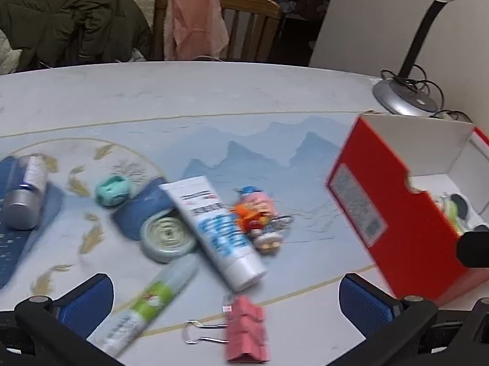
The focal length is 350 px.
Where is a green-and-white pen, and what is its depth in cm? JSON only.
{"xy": [151, 303], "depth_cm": 26.3}
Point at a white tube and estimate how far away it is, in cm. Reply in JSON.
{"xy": [214, 230], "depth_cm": 30.4}
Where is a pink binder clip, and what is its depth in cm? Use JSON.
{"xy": [246, 330], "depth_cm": 25.5}
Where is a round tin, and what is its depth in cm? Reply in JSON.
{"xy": [168, 236], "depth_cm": 31.8}
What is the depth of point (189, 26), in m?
1.06
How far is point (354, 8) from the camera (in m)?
1.02
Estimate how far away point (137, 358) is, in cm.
24.5
